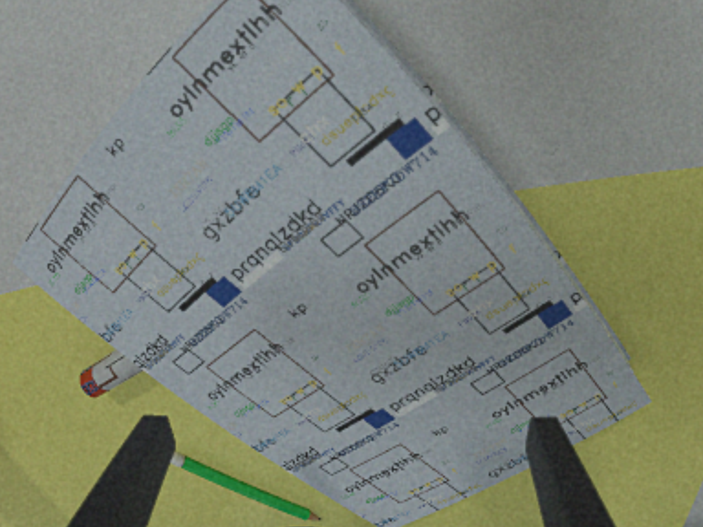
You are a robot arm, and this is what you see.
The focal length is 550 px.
the book at (326, 257) distance to camera: 164 mm
sensor-to-battery at (107, 374) distance: 216 mm
the book at (326, 257) to the battery at (107, 374) straight line: 122 mm
point (389, 182) z-depth: 150 mm
point (416, 485) z distance from camera: 223 mm
distance camera to the pencil at (242, 487): 268 mm
point (90, 333) to the pencil at (242, 487) dist: 114 mm
real distance point (416, 485) to point (389, 182): 141 mm
